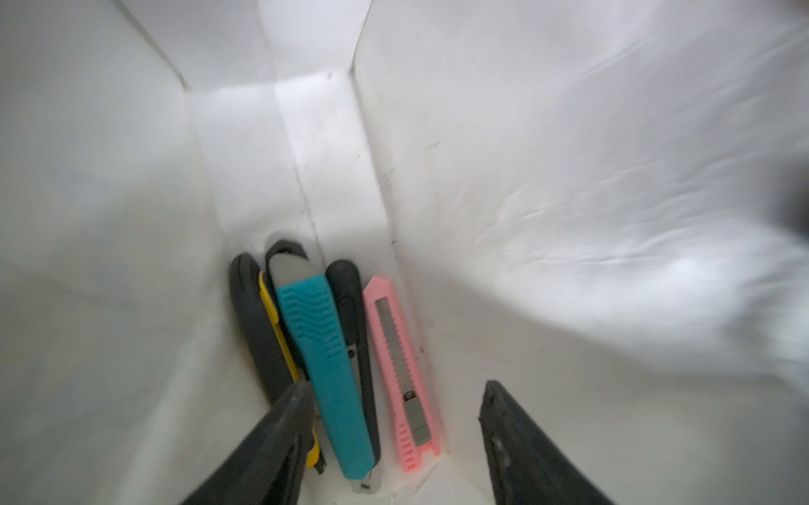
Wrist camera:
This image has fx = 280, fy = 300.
What depth does the camera see the pink cutter at?
A. 138 mm B. 54 mm C. 222 mm D. 86 mm
C. 222 mm
Measure the width of the pink cutter from the image.
28 mm
